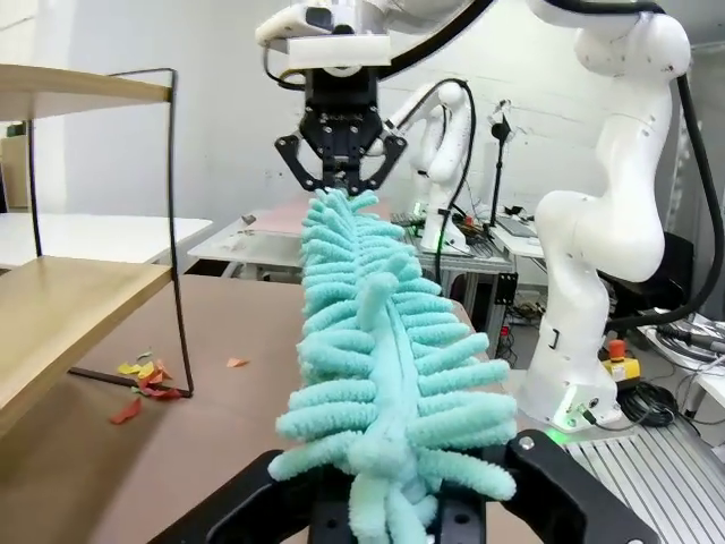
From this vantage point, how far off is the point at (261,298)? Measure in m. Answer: approx. 0.738 metres
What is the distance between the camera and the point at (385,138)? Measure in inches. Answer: approx. 14.9 inches
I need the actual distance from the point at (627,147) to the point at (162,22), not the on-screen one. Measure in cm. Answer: approx. 257.0 centimetres
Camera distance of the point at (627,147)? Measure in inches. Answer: approx. 19.8 inches
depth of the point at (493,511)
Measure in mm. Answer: approx. 321 millimetres
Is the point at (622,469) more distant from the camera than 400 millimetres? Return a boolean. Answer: true
